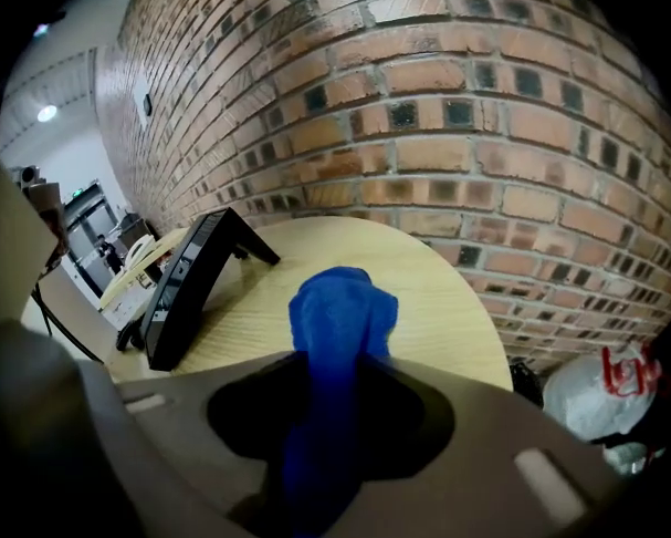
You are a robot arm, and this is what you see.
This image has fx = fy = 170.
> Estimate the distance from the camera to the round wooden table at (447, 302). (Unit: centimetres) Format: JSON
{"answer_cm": 13.3}
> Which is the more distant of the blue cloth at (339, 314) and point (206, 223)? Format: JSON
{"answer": "point (206, 223)"}
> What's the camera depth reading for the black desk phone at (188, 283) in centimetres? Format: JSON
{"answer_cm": 13.9}
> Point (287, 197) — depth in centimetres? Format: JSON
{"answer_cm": 38.3}
